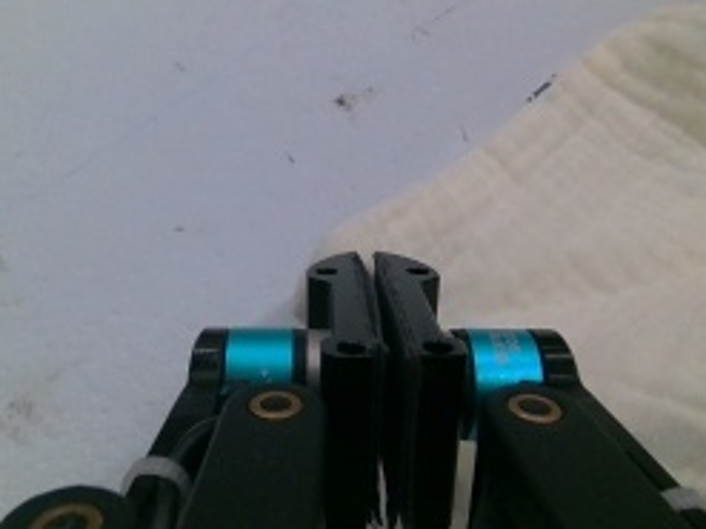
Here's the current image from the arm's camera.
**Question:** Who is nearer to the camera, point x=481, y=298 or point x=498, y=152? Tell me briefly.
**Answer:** Point x=481, y=298 is the nearer one.

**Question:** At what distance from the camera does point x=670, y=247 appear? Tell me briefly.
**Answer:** 6.7 inches, roughly.

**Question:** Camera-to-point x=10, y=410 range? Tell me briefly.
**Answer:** Around 5.7 inches.

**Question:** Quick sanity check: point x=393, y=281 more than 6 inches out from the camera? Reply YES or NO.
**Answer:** NO

